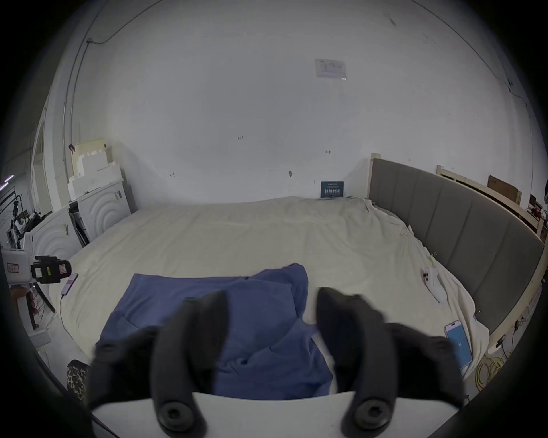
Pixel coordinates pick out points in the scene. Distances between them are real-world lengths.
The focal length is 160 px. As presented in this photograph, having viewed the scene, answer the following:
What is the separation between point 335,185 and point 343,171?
0.117m

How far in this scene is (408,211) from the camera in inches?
23.41

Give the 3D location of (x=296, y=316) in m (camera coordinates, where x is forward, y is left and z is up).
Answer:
(0.342, -0.052, -0.233)

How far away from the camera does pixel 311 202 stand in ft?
3.399

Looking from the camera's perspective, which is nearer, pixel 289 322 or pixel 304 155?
pixel 289 322

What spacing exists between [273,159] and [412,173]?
2.834ft

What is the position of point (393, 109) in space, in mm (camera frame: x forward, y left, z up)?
(823, -908, 843)

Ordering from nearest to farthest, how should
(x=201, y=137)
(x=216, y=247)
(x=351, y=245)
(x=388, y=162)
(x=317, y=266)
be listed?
1. (x=317, y=266)
2. (x=351, y=245)
3. (x=216, y=247)
4. (x=388, y=162)
5. (x=201, y=137)

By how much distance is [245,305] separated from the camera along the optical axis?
1.239 feet

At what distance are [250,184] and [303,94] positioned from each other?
29.66 inches

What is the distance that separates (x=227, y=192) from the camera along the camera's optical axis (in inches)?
47.32

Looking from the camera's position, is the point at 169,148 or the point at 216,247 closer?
the point at 216,247

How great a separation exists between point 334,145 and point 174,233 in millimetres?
1153

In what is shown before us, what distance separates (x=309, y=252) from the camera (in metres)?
0.571

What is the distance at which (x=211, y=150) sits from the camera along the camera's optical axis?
1.072 metres

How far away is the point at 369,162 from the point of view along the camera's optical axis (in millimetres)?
1038

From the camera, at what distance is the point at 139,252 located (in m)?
0.587

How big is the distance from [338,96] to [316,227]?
92.7cm

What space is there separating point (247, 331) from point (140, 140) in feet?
5.504

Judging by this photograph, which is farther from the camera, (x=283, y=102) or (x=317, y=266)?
(x=283, y=102)

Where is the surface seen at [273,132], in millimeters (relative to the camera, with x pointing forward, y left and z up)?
(1005, 4, 592)

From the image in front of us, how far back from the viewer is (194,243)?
0.665 metres

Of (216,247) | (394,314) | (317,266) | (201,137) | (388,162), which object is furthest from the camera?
(201,137)
